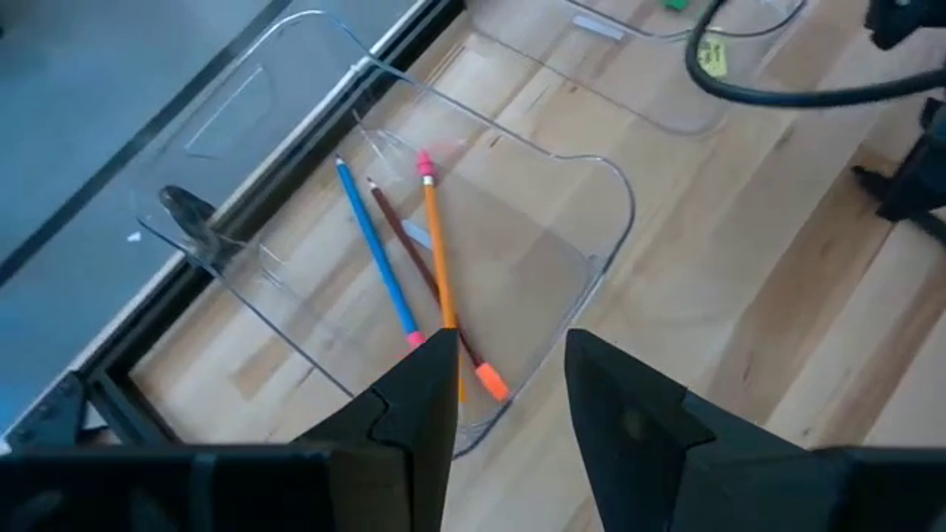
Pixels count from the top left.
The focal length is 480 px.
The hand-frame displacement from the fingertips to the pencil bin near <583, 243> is 0.063 metres right, 0.041 metres down and 0.225 metres forward.
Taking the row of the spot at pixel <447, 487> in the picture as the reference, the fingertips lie above it.
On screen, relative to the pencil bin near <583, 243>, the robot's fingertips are lower.
